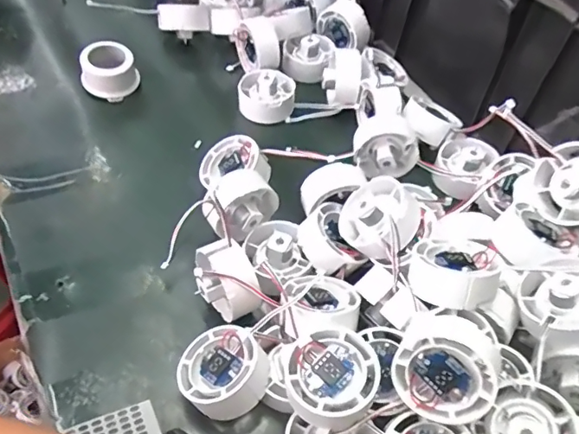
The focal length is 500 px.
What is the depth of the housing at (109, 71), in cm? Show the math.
Edges: (109, 40), (109, 102)
True size ≈ 6.0 cm
Apparent size = 102 − 40 = 62 px
Depth = focal length × true size ÷ apparent size = 500 × 6.0 ÷ 62 = 48.4 cm
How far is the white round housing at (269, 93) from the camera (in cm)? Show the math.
Edges: (237, 96), (295, 96)
True size ≈ 5.5 cm
Apparent size = 295 − 237 = 58 px
Depth = focal length × true size ÷ apparent size = 500 × 5.5 ÷ 58 = 47.4 cm
